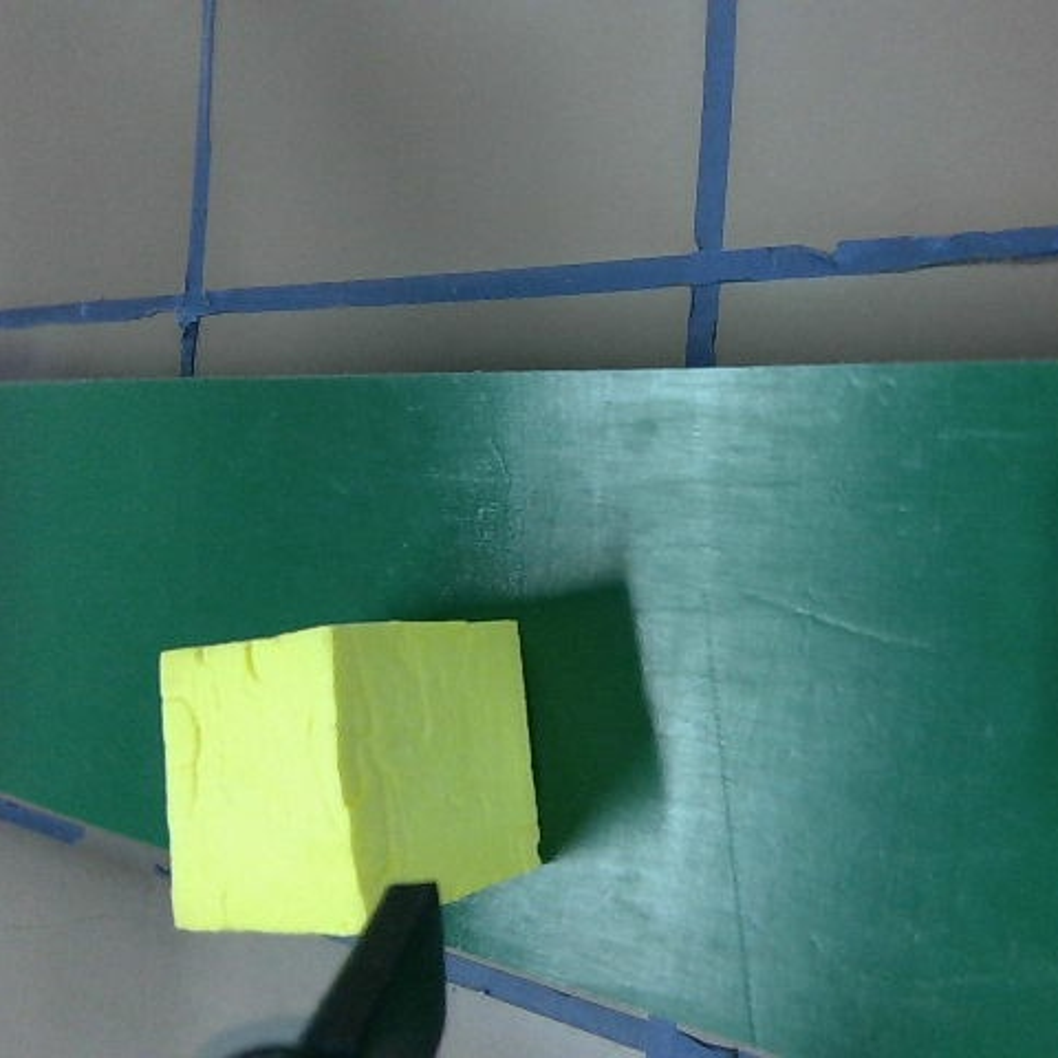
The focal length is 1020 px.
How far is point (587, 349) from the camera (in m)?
0.33
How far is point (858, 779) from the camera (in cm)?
22.0
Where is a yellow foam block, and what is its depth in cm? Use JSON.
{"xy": [347, 761], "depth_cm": 21.3}
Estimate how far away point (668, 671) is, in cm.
24.3
